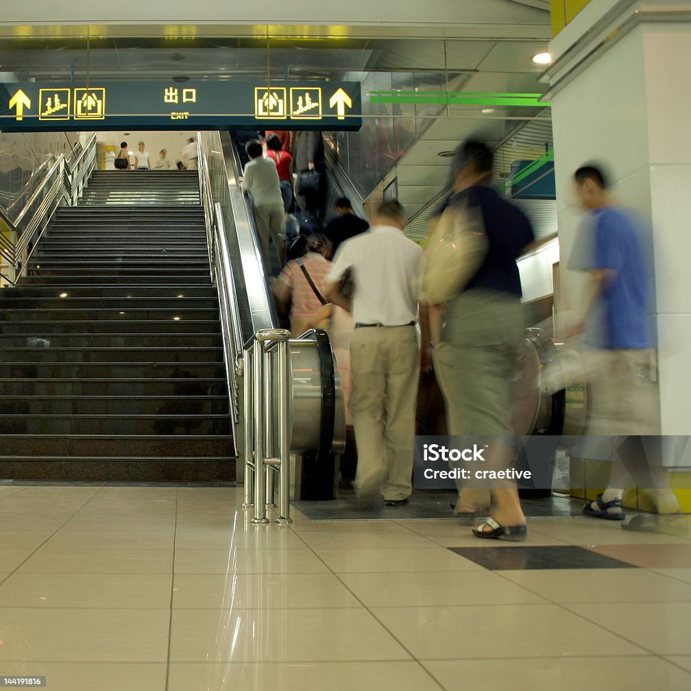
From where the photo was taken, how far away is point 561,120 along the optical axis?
211 inches

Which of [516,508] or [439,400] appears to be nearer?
[516,508]

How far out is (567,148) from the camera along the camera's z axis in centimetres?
527

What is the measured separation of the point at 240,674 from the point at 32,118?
7553 millimetres

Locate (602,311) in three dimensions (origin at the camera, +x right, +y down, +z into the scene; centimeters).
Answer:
(116, -15, 380)

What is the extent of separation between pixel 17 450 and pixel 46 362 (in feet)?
4.44

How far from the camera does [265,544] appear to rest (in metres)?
3.46

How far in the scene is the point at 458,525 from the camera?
402 cm

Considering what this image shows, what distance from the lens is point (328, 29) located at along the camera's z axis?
751 centimetres

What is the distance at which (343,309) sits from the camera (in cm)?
507

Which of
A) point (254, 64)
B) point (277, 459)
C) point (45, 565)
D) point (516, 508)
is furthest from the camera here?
point (254, 64)

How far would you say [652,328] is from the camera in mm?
4302

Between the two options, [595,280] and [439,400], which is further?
[439,400]

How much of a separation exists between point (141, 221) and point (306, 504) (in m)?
8.99

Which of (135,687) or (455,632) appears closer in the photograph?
(135,687)

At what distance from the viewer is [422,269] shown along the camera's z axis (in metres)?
4.61

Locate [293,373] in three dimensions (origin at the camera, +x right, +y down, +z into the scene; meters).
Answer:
(-0.30, 0.16, 4.94)

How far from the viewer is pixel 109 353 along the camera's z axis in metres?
8.08

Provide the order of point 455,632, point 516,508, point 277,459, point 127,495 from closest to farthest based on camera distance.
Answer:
point 455,632, point 516,508, point 277,459, point 127,495

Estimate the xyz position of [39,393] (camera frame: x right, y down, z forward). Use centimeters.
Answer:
(-274, 43, 754)

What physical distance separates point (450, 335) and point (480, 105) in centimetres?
533

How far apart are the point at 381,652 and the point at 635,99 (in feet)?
12.0

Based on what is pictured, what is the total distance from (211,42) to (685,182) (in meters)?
5.01
